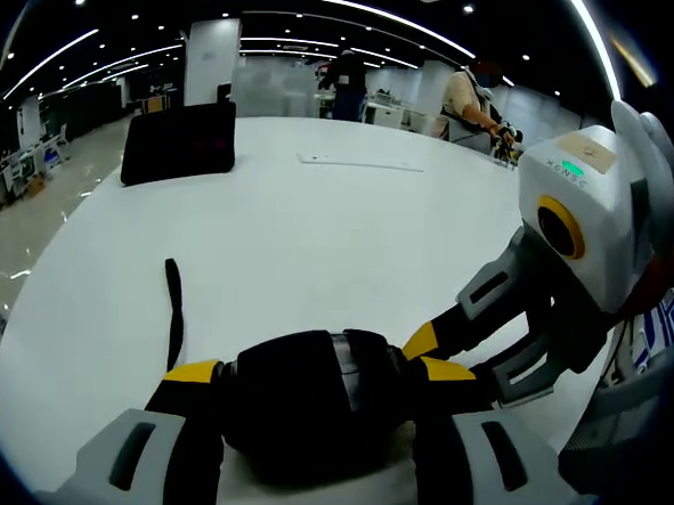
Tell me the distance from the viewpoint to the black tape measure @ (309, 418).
About 6.5 cm from the camera.
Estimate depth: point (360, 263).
Looks like 25.8 cm.
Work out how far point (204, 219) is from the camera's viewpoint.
I'd estimate 26.7 cm.
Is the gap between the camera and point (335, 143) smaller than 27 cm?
No
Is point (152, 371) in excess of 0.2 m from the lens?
No
